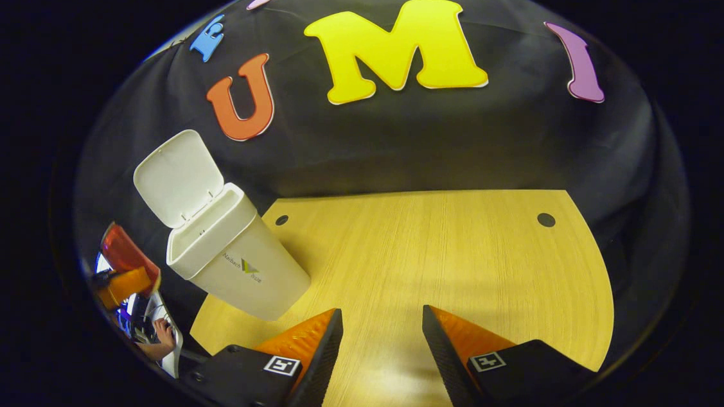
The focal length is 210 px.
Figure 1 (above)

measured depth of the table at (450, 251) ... 0.41 m
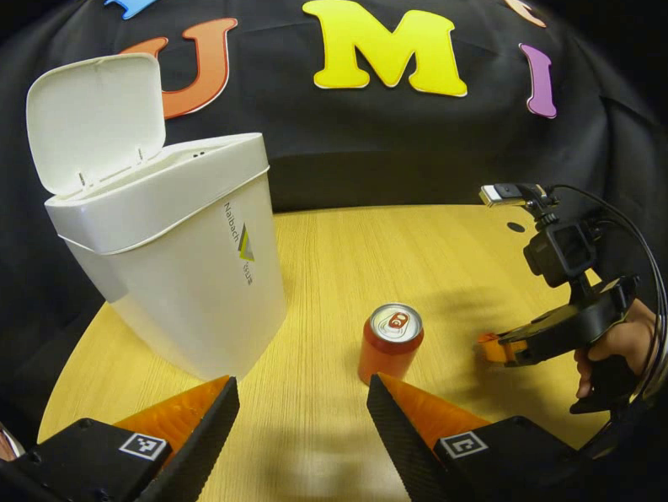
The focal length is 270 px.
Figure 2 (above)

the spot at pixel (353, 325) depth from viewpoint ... 0.36 m
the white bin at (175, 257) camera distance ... 0.17 m
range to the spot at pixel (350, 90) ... 0.44 m
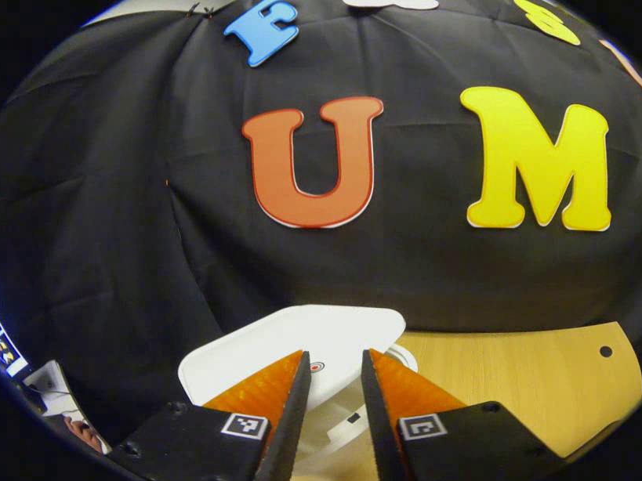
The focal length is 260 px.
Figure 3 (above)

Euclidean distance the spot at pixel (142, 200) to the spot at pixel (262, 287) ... 0.43 m
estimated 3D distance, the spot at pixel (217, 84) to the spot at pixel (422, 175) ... 0.56 m
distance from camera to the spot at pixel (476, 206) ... 0.35 m
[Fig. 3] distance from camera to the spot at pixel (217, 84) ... 0.48 m
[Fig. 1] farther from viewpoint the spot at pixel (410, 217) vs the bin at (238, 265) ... The spot at pixel (410, 217)
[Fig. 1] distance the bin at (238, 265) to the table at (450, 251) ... 0.43 m
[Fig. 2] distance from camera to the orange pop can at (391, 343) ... 0.22 m
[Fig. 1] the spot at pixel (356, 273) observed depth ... 0.44 m
